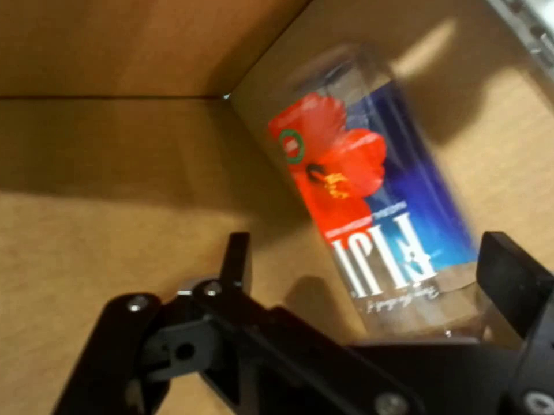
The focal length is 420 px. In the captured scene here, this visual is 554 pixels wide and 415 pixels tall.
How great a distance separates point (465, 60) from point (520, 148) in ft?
0.163

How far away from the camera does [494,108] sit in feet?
0.660

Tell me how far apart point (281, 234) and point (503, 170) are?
0.116 meters

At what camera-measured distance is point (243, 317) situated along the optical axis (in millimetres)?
99

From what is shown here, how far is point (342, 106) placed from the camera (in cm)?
18.2

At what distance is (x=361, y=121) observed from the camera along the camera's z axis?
182 millimetres

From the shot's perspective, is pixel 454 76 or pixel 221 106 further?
pixel 221 106

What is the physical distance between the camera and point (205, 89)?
24.7 cm

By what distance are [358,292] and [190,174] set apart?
98 mm

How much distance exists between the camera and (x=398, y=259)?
7.24 inches

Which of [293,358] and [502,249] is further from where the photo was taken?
[502,249]

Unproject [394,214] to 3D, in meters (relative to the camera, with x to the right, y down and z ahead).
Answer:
(0.051, 0.003, 0.182)

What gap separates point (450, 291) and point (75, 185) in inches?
6.17

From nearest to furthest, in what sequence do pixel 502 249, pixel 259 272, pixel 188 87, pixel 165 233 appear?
pixel 502 249
pixel 165 233
pixel 259 272
pixel 188 87

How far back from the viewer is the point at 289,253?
223 millimetres

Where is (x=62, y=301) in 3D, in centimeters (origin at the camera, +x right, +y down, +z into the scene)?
(-6.5, 2.8, 13.0)

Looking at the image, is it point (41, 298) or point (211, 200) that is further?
point (211, 200)

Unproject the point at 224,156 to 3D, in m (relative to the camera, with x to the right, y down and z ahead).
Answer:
(-0.029, -0.028, 0.233)

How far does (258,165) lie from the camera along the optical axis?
0.826ft

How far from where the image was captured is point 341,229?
193 mm

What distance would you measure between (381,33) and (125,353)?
197 millimetres

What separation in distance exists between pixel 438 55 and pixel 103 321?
0.191m

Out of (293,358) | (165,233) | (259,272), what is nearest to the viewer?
(293,358)
